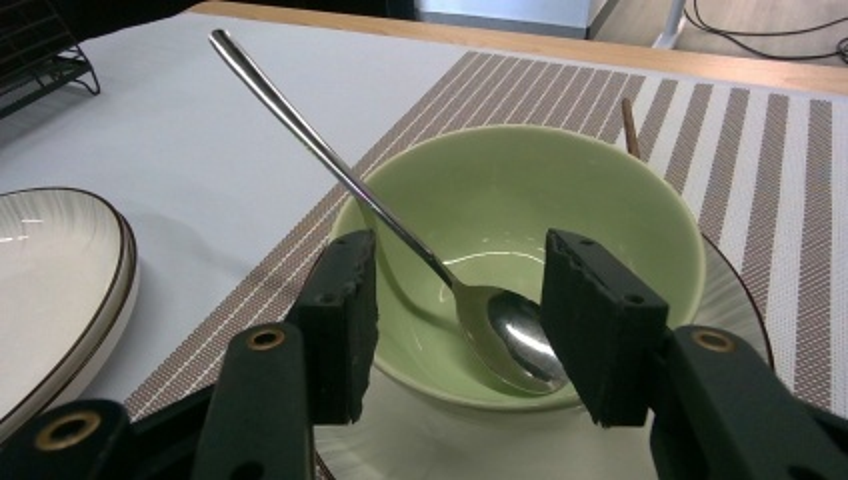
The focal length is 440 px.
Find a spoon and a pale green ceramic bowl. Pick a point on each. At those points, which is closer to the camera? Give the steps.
Spoon: at (497, 315), depth ≈ 15.7 cm
Pale green ceramic bowl: at (493, 185), depth ≈ 19.6 cm
Depths: 15.7 < 19.6
Closer: spoon
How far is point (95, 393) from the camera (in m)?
0.207
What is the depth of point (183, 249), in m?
0.266
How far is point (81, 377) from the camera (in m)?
0.181
